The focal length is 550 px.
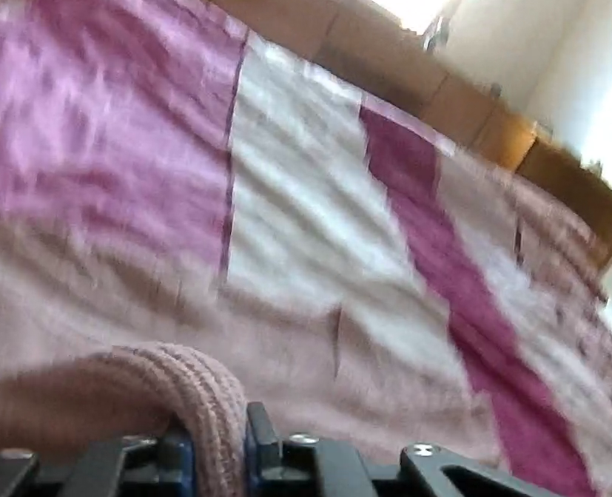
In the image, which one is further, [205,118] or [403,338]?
[205,118]

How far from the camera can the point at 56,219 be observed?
0.416 metres

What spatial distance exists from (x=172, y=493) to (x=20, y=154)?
1.435 feet

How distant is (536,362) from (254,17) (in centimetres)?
199.5

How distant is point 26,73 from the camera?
1.988ft

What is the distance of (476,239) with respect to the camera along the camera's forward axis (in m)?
1.059

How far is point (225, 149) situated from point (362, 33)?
1928 millimetres

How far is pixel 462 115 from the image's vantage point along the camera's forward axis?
8.670ft

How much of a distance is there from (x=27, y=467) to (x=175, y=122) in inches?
27.28

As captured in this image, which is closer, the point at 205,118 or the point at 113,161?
the point at 113,161

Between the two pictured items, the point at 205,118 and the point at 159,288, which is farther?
the point at 205,118

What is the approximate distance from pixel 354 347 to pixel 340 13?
2.181 metres

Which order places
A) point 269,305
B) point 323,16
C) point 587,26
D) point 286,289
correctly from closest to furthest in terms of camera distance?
point 269,305 < point 286,289 < point 323,16 < point 587,26

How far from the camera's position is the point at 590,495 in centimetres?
52.4

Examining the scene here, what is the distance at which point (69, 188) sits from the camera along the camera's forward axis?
462mm

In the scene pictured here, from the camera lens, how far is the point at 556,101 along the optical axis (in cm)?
299.0

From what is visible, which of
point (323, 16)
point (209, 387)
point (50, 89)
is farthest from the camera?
point (323, 16)

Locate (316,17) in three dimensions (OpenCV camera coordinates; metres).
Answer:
(0.074, -1.035, 2.323)

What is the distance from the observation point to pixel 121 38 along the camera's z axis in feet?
2.763

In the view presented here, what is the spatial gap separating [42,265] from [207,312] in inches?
5.19

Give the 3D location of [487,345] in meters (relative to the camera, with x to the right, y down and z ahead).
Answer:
(0.236, 0.120, 0.676)

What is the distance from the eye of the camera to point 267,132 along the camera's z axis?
86.3cm

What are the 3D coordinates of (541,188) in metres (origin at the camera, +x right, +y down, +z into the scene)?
(1.136, -0.292, 2.465)
